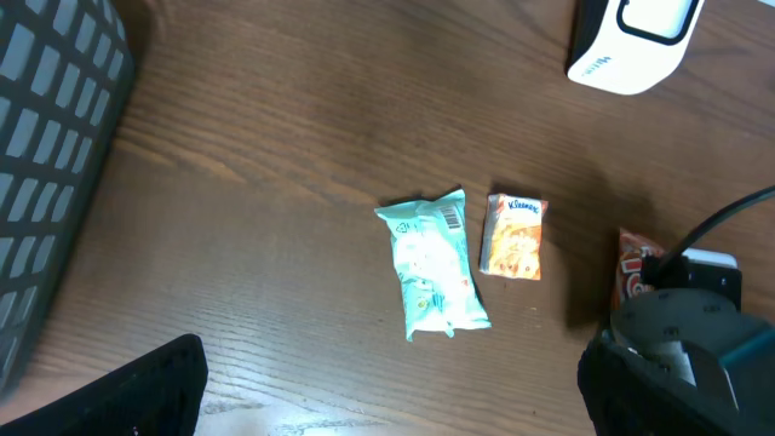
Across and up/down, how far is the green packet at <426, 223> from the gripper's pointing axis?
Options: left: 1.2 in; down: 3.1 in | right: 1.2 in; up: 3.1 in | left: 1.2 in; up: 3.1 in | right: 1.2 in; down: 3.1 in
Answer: right: 1.2 in; down: 3.1 in
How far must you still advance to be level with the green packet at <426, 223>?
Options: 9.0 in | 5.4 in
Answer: 9.0 in
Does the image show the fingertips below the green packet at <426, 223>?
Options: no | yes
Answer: yes
